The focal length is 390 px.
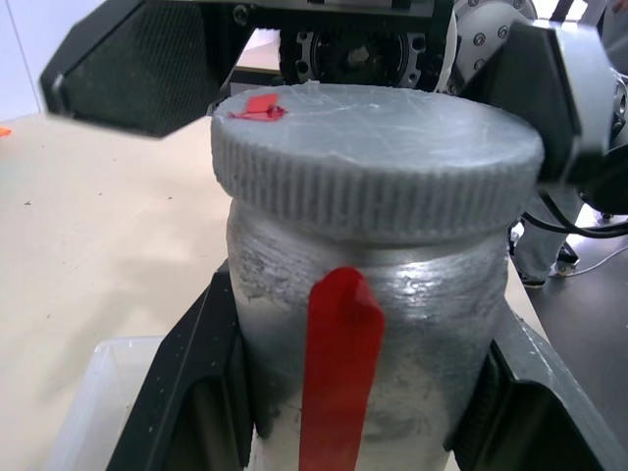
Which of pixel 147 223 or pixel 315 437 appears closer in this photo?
pixel 315 437

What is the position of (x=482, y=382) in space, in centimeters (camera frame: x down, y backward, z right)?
(2.4, -6.3, 2.8)

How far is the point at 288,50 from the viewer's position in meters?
0.132

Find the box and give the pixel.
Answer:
(93,403)

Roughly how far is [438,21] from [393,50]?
0.64 inches

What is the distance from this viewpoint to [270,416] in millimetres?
67

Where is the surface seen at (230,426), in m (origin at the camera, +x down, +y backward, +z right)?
(0.031, -0.062, -0.014)

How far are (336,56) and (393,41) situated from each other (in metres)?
0.020

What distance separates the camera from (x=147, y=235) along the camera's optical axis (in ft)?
1.194

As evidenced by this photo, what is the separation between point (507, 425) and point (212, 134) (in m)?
0.066

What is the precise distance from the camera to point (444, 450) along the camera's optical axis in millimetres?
69

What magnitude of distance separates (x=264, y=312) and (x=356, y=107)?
0.037 m

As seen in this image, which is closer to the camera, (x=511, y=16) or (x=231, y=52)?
(x=231, y=52)

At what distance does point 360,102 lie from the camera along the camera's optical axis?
68mm

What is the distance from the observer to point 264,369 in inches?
2.46

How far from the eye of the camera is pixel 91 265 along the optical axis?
1.077 feet

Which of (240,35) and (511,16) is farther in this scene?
(511,16)

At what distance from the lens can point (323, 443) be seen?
62 mm
